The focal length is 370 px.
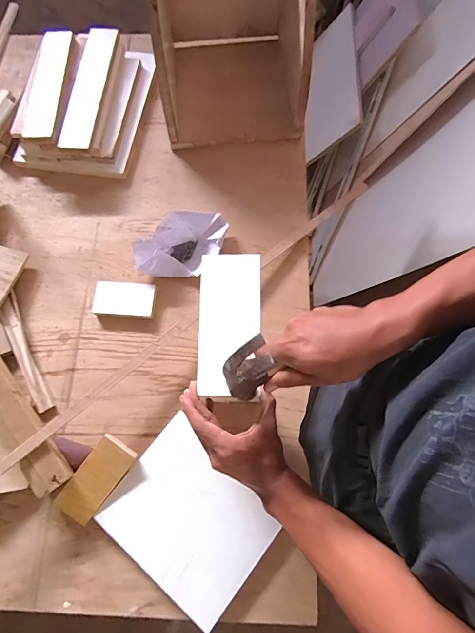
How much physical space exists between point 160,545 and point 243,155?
73.6 centimetres

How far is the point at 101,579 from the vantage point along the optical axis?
55.9 cm

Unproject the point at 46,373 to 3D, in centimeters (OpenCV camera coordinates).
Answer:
(-34.5, 10.4, 66.0)

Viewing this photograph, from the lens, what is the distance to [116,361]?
2.191 feet

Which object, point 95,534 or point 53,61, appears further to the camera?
point 53,61

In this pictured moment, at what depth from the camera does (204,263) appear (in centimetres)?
53.8

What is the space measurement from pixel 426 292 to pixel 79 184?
72.1 cm

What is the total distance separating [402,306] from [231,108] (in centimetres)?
63.5

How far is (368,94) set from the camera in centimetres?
127.7

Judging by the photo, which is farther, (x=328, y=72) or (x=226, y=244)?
(x=328, y=72)

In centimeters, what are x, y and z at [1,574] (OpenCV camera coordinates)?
(-37.1, 40.6, 57.5)

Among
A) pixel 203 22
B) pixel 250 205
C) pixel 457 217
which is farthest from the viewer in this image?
pixel 457 217

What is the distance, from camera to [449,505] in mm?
300

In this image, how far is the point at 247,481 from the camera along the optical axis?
1.503 feet

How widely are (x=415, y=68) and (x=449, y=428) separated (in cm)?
147.2

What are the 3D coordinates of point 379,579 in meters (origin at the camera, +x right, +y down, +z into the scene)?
(0.140, 0.261, 0.362)

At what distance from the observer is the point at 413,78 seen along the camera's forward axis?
1.341m

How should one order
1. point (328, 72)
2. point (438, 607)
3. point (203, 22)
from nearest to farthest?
point (438, 607)
point (203, 22)
point (328, 72)

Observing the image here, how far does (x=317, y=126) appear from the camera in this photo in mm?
1443

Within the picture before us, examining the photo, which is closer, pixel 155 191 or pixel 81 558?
pixel 81 558

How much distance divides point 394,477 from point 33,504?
0.566 m

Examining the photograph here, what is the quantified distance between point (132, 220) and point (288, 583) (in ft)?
2.276

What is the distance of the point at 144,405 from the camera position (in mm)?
641
